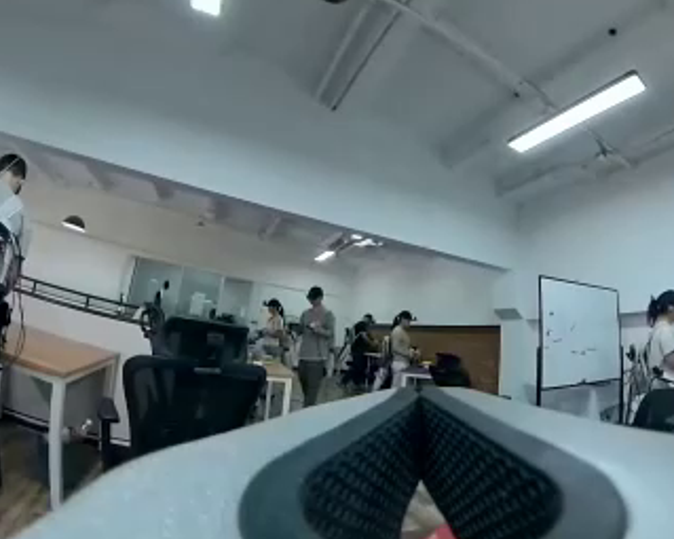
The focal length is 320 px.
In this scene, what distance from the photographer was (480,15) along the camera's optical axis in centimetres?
178.2

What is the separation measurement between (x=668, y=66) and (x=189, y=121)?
4185mm

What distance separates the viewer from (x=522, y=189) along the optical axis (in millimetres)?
3463

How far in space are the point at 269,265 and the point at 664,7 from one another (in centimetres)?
597.5

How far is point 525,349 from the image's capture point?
11.203ft

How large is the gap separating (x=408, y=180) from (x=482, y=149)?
0.89 metres

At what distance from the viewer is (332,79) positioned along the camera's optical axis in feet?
9.30

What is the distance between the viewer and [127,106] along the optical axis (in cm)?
245.7

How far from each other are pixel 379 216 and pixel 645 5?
292.9 cm

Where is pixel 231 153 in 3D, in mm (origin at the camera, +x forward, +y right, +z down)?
(2742, -965, -1009)

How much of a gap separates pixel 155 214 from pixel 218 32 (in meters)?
3.48

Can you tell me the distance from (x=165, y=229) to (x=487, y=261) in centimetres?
499.4

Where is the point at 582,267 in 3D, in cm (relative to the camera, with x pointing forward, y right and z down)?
(285.5, 266.2, 2.7)

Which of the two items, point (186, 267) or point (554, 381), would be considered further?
point (186, 267)

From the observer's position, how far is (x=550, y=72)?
2.02m

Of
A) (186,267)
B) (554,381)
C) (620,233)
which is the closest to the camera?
(554,381)

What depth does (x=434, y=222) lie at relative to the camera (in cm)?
337.3

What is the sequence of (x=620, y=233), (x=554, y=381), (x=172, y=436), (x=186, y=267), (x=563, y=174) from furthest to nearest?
(x=186, y=267), (x=563, y=174), (x=620, y=233), (x=554, y=381), (x=172, y=436)

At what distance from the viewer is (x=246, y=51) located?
2.74 meters

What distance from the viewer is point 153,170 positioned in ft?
8.25

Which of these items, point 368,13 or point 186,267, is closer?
point 368,13

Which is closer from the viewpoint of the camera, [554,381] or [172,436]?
[172,436]

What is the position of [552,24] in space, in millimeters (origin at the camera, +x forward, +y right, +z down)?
(1613, 1529, -1842)
